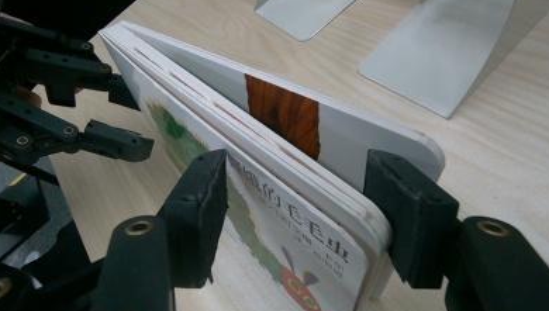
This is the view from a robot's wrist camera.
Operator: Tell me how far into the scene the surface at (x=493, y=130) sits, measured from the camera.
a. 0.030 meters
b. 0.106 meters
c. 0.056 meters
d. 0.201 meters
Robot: d
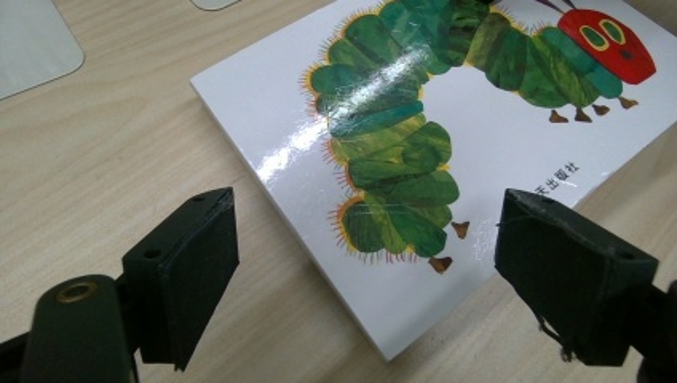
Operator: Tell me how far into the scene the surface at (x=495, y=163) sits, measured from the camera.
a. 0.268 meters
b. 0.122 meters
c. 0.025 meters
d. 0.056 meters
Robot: b
